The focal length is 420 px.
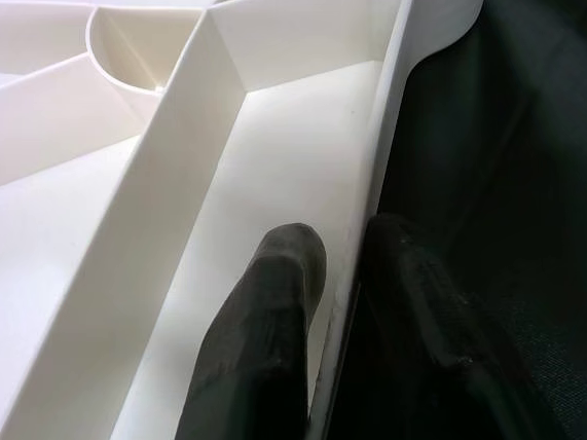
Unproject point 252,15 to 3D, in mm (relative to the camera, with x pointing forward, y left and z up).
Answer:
(142, 14, 70)

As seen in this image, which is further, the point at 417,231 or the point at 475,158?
the point at 475,158

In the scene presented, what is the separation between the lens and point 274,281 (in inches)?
2.75

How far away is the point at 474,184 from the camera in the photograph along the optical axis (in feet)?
0.396

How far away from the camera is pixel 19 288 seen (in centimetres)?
16.5

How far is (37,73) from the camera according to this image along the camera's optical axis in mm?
153

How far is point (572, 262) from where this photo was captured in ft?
0.330

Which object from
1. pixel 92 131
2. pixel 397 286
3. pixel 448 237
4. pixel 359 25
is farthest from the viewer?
pixel 92 131

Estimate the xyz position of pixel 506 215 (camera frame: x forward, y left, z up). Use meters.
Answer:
(0.121, -0.063, 0.001)

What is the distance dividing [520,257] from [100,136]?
0.161m

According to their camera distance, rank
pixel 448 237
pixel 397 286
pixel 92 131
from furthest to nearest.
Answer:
pixel 92 131
pixel 448 237
pixel 397 286

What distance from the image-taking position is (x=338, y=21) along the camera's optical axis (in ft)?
0.460

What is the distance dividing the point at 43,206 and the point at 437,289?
0.175 m

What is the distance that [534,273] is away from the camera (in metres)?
0.101

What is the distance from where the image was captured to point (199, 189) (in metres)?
0.152

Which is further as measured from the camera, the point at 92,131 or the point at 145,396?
the point at 92,131

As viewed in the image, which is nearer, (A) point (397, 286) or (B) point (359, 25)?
(A) point (397, 286)

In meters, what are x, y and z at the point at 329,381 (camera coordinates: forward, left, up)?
(0.073, -0.006, -0.028)

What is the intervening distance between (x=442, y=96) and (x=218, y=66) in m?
0.080

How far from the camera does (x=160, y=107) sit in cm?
12.7

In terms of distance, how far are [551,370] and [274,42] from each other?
13.1 centimetres
